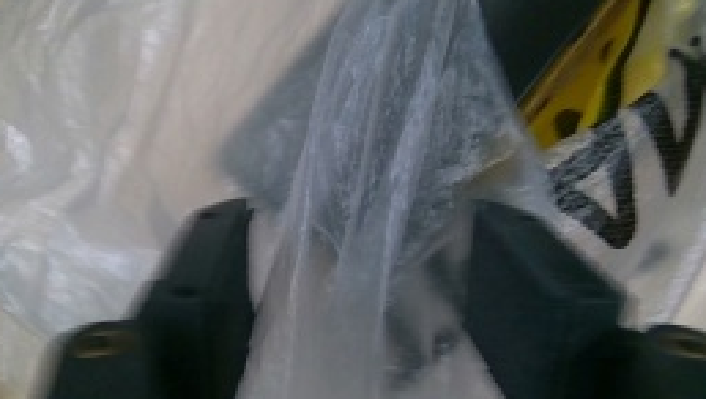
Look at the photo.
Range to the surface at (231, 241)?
93 millimeters.
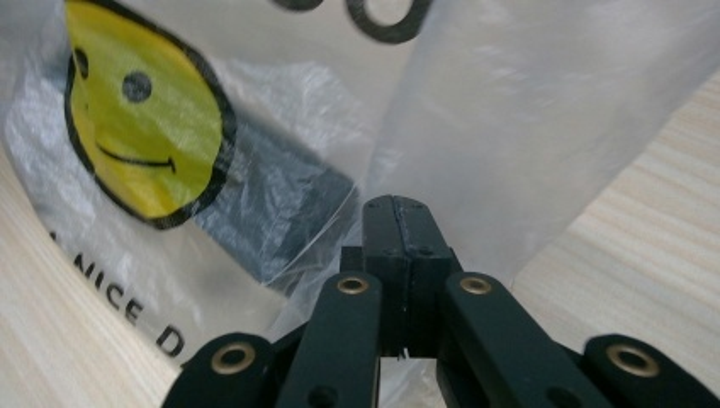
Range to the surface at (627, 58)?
205 millimeters.
